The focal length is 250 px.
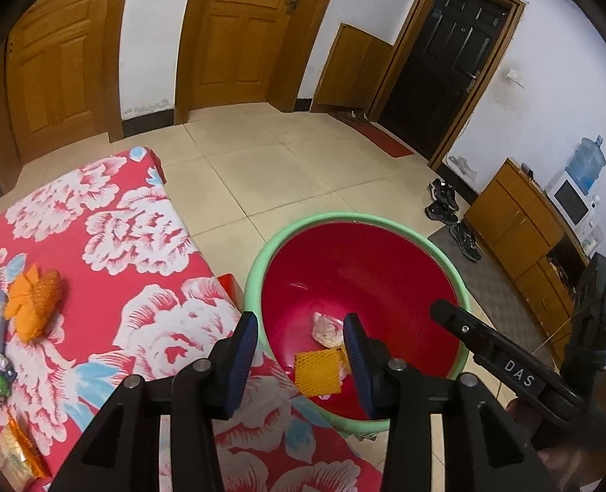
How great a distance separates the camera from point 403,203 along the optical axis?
137.8cm

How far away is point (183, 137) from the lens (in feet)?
4.103

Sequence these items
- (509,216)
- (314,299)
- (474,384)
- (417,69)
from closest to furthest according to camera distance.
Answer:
(474,384)
(314,299)
(509,216)
(417,69)

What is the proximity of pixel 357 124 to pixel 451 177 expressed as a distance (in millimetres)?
991

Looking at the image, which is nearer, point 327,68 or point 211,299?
point 211,299

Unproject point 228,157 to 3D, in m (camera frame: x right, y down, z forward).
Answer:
(-0.396, -0.470, 1.209)

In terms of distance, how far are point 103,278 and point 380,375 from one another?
19.0cm

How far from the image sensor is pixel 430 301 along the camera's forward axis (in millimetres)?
287

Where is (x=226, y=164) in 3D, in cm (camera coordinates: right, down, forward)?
(-39.0, -42.0, 117.0)

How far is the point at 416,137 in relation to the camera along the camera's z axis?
2.082 metres

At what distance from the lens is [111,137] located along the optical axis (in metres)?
1.063

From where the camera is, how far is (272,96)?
1.811m

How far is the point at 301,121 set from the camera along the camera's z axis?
176.2cm

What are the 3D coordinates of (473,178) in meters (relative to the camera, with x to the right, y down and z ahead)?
(1.447, -0.589, 1.680)

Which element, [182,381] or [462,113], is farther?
[462,113]

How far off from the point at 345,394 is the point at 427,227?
47.78 inches

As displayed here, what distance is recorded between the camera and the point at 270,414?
0.388ft

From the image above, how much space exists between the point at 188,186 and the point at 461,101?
7.335ft

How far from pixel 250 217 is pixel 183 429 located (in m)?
0.967

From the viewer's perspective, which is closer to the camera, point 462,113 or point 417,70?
point 462,113

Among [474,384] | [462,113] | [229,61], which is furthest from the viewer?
[462,113]

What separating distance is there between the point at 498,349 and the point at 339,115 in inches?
92.39

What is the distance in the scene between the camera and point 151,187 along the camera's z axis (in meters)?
0.208
